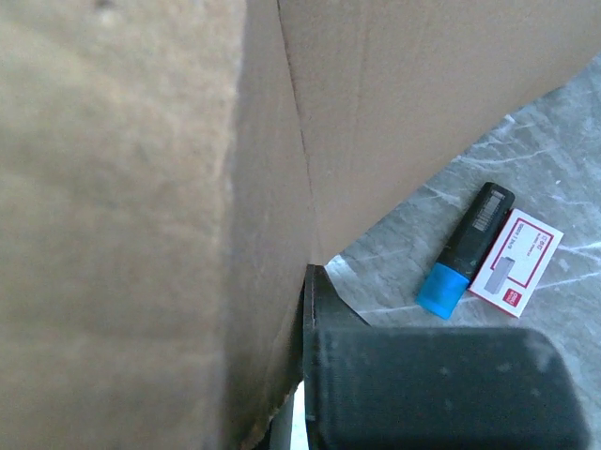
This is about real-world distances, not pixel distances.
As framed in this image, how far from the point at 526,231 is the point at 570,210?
45 mm

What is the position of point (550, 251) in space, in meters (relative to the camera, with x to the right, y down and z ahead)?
(0.173, 0.019, 0.272)

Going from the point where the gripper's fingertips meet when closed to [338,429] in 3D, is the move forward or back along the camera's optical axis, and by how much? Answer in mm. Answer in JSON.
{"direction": "back", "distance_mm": 120}

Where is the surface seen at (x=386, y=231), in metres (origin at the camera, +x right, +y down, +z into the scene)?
(0.066, 0.005, 0.310)

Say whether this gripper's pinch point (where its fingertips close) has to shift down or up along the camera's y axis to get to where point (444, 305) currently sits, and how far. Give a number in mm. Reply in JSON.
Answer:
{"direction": "down", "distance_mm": 38}

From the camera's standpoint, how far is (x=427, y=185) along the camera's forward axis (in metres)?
0.312

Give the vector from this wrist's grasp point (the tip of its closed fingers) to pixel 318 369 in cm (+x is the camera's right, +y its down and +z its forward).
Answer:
(0.0, -0.6, -11.6)

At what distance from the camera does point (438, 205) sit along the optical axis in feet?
1.007

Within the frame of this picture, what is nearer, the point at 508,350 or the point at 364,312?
the point at 508,350

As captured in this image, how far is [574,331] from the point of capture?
27.2 cm

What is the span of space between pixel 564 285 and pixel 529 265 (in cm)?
3.5

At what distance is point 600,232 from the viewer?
28.2 cm

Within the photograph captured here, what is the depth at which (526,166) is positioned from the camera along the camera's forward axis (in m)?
0.302

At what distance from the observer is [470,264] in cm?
28.0

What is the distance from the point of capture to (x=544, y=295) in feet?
0.919

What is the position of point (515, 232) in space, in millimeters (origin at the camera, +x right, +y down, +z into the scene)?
(151, 5, 278)

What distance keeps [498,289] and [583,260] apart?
7.0 centimetres

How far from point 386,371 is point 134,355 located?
20 millimetres

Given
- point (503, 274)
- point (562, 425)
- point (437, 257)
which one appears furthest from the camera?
point (437, 257)

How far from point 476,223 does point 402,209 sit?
0.055 m

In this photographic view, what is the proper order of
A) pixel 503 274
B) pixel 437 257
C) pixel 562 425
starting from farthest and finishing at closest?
pixel 437 257 > pixel 503 274 > pixel 562 425

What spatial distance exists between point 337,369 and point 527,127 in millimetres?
338

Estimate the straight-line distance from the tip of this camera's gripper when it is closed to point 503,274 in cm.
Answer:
18.7

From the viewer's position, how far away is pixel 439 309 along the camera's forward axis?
0.278 m

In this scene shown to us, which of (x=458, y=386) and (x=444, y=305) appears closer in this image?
(x=458, y=386)

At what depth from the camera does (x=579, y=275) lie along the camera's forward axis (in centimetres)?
27.9
